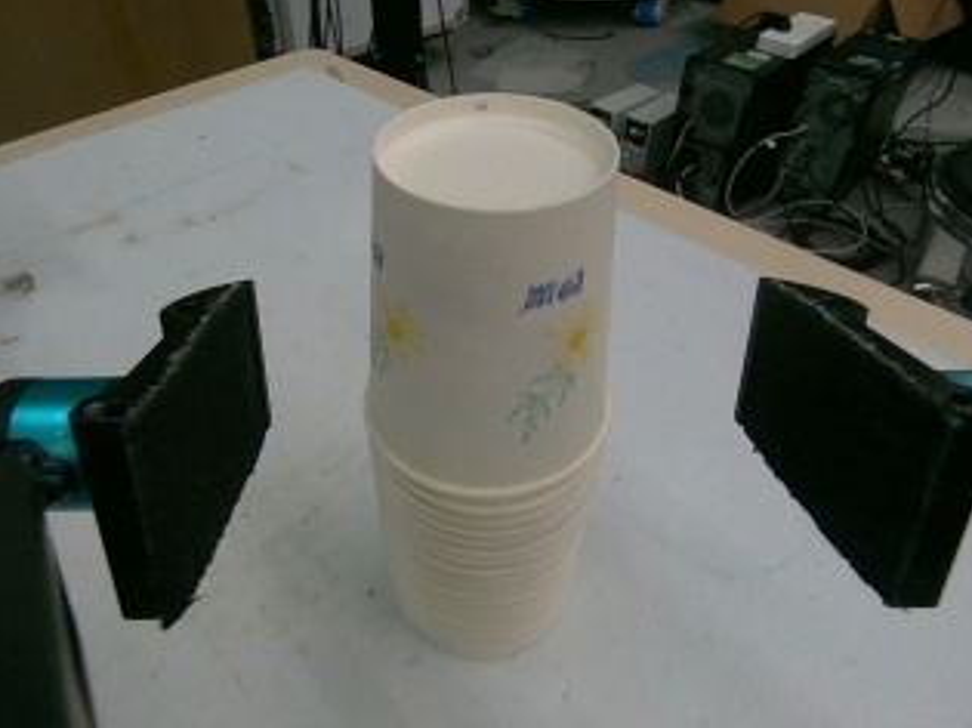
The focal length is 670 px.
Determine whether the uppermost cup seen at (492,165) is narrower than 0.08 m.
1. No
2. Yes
2. Yes
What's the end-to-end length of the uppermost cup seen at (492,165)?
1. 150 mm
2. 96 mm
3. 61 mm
2. 96 mm
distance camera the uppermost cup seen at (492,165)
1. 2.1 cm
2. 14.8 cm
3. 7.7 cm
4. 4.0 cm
2. 14.8 cm
